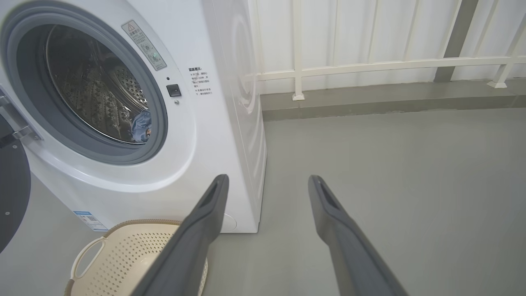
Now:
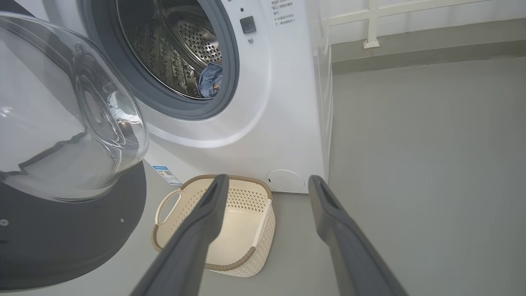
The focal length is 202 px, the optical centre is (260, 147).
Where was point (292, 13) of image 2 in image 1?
[209, 88]
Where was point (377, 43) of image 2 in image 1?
[303, 97]
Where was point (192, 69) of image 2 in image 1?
[128, 110]
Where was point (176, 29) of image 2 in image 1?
[113, 73]
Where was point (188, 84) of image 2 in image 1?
[122, 125]
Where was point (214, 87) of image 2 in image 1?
[147, 132]
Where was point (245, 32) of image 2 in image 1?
[171, 95]
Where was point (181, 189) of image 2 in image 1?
[105, 237]
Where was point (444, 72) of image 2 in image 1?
[353, 122]
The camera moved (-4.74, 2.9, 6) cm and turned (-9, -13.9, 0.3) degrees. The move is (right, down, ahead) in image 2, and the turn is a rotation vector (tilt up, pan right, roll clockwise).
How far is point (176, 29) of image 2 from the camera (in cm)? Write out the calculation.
Same point in image 1: (113, 73)
Lens distortion: small
Corrected for the turn = (113, 73) rotated by (9, 13.9, -0.3) degrees = (171, 48)
Parallax in y = 48 - 29 = 19 px
Pixels from centre = 48 - 147 = -99 px
Depth = (focal length * move down - pixels from centre * move ahead) / parallax = (202 * 2.9 - (-99) * 6) / 19 = (585.8 - (-594)) / 19 = 1179.8 / 19 = 62.1 cm
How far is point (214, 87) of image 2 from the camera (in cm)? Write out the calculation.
Same point in image 1: (147, 132)
Lens distortion: small
Corrected for the turn = (147, 132) rotated by (9, 13.9, -0.3) degrees = (203, 103)
Parallax in y = 103 - 87 = 16 px
Pixels from centre = 103 - 147 = -44 px
Depth = (focal length * move down - pixels from centre * move ahead) / parallax = (202 * 2.9 - (-44) * 6) / 16 = (585.8 - (-264)) / 16 = 849.8 / 16 = 53.1 cm
